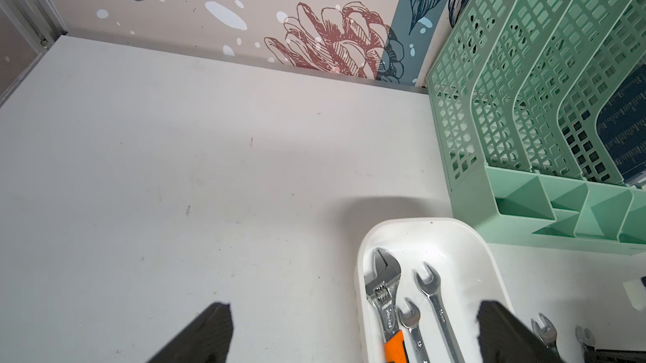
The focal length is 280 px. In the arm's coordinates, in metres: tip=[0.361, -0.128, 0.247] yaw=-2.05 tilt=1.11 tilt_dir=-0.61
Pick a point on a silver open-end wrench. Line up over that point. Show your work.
Silver open-end wrench: pixel (430, 288)
Going straight down, the gripper lands at: (298, 348)
Gap right in the picture ≈ 0.157 m
Gap up in the picture ≈ 0.060 m
Picture right, in the arm's axes = (cos(yaw), sin(yaw)) = (cos(-2.05), sin(-2.05)) = (-0.461, -0.887)
Picture up, in the arm's axes = (-sin(yaw), cos(yaw)) = (0.887, -0.461)
Move = gap right × picture right + gap up × picture up = 0.157 × (-0.461, -0.887) + 0.060 × (0.887, -0.461) = (-0.019, -0.167) m
Target = tip + move = (0.361, -0.128) + (-0.019, -0.167) = (0.342, -0.295) m
Length of the move = √((-0.019)² + (-0.167)²) = 0.168 m
Already lined up (within 0.02 m)? 0.168 ≥ 0.02, so no
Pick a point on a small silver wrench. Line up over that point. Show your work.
Small silver wrench: pixel (411, 319)
Going straight down, the gripper lands at: (298, 348)
Gap right in the picture ≈ 0.127 m
Gap up in the picture ≈ 0.027 m
Picture right, in the arm's axes = (cos(yaw), sin(yaw)) = (cos(-2.05), sin(-2.05)) = (-0.461, -0.887)
Picture up, in the arm's axes = (-sin(yaw), cos(yaw)) = (0.887, -0.461)
Move = gap right × picture right + gap up × picture up = 0.127 × (-0.461, -0.887) + 0.027 × (0.887, -0.461) = (-0.035, -0.125) m
Target = tip + move = (0.361, -0.128) + (-0.035, -0.125) = (0.326, -0.253) m
Length of the move = √((-0.035)² + (-0.125)²) = 0.130 m
Already lined up (within 0.02 m)? 0.130 ≥ 0.02, so no
